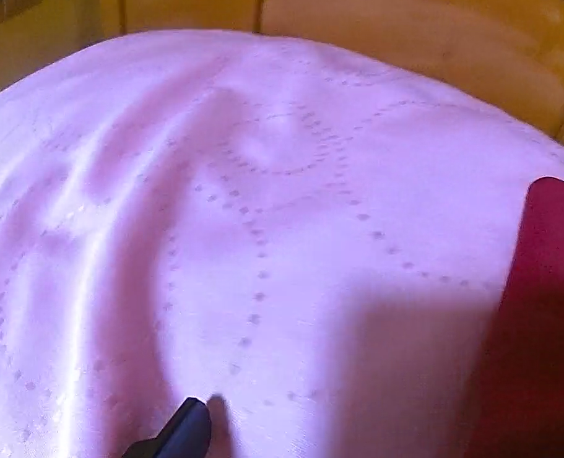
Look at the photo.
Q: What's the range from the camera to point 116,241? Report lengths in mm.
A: about 140 millimeters
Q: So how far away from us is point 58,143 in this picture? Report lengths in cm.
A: about 20.3 centimeters
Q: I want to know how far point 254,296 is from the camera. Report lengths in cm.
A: about 13.1 centimeters
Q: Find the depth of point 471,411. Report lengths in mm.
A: about 99 millimeters
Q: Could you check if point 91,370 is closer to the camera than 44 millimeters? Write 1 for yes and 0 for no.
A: 0
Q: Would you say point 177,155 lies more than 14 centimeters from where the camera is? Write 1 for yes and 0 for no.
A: 1
